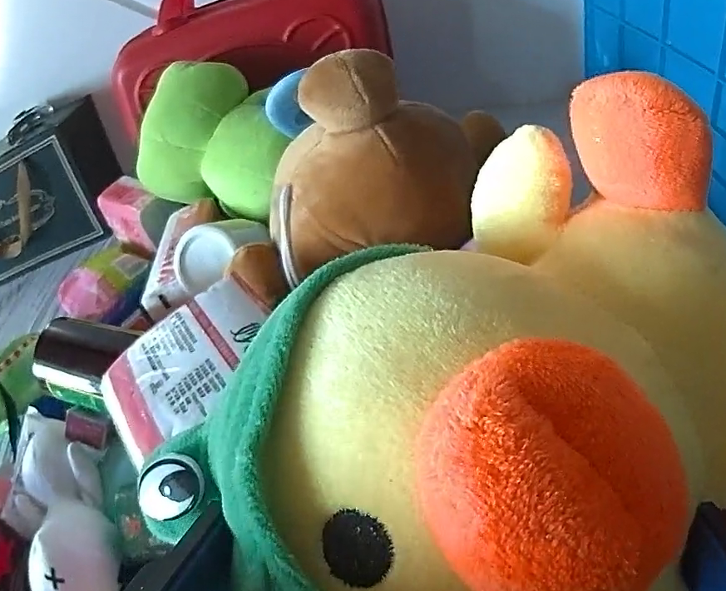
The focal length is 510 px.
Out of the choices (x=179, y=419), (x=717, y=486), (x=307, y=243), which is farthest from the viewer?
(x=307, y=243)

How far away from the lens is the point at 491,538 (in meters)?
0.067

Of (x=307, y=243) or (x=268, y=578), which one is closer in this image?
(x=268, y=578)

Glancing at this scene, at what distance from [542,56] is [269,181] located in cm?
46.5

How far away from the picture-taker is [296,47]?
1.497 ft

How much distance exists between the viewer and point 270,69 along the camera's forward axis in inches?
18.27

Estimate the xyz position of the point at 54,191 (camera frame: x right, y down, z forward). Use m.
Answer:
(-0.413, -0.144, 0.581)

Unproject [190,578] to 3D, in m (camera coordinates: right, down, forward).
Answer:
(-0.035, 0.051, 0.082)

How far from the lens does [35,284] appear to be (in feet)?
2.017

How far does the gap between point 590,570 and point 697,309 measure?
71mm

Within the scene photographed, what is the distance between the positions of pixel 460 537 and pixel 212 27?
509 mm

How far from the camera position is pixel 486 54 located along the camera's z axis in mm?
634

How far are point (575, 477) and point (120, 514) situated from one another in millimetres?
232

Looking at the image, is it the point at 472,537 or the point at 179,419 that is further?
the point at 179,419

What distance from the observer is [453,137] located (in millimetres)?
237

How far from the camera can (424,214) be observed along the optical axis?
0.747 ft

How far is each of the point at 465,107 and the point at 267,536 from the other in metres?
0.692

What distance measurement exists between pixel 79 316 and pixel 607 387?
52.2 centimetres

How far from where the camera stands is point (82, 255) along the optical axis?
0.627 m

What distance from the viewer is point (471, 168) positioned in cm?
24.4

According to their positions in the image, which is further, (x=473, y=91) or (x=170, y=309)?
(x=473, y=91)

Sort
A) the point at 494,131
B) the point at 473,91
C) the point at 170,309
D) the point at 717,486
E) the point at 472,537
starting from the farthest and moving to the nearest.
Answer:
the point at 473,91 > the point at 170,309 > the point at 494,131 > the point at 717,486 > the point at 472,537

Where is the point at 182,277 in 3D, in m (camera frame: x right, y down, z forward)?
(-0.123, -0.014, 0.335)
